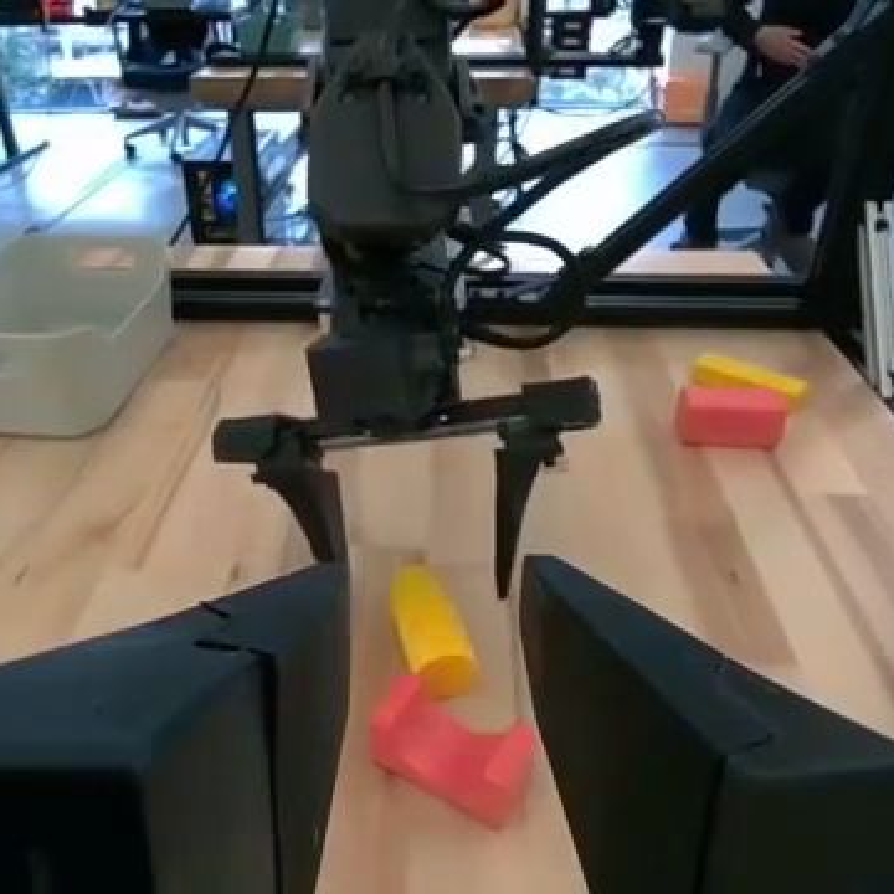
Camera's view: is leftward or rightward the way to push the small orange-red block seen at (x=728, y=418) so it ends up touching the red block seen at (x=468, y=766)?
Leftward
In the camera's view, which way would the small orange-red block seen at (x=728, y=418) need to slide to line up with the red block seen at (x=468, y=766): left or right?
Left
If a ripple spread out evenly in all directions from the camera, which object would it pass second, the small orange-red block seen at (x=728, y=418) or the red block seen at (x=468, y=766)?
The small orange-red block
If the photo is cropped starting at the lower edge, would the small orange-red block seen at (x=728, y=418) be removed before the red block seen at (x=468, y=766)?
No
